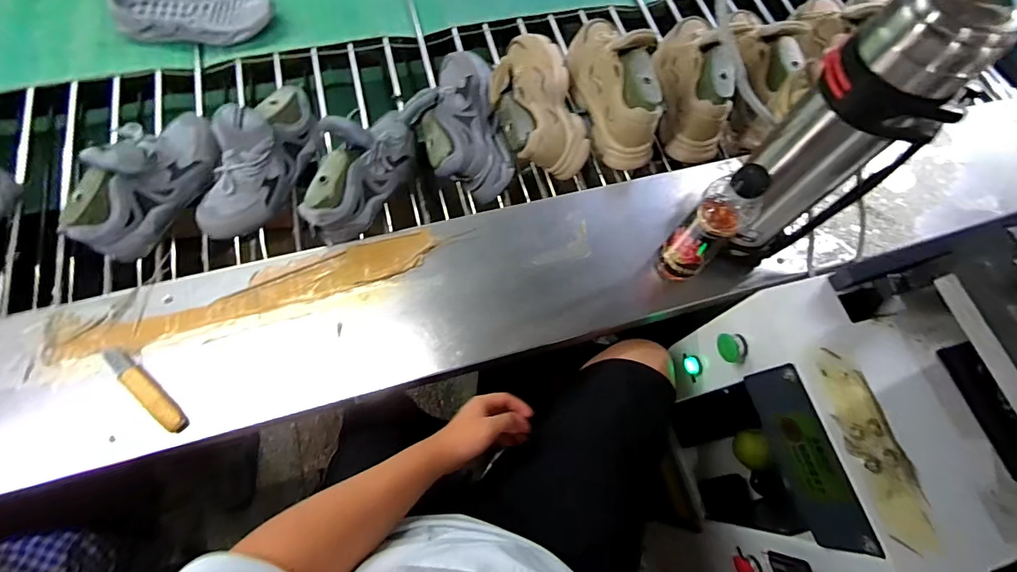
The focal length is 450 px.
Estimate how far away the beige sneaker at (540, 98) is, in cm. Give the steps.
Opposite edges: (516, 36), (564, 180)
Physical span parallel to the image plane ~ 26.9 cm
Span in the image = sqrt((564 - 516)**2 + (180 - 36)**2) = 152 px
Depth = focal length * physical span / span in the image = 450 * 26.9 / 152 = 79.6 cm
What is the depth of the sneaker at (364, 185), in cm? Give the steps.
Opposite edges: (338, 116), (338, 243)
Physical span parallel to the image plane ~ 19.2 cm
Span in the image = 243 - 116 = 127 px
Depth = focal length * physical span / span in the image = 450 * 19.2 / 127 = 68.0 cm
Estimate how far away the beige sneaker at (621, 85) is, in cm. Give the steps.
Opposite edges: (607, 20), (622, 171)
Physical span parallel to the image plane ~ 27.2 cm
Span in the image = sqrt((622 - 607)**2 + (171 - 20)**2) = 152 px
Depth = focal length * physical span / span in the image = 450 * 27.2 / 152 = 80.5 cm
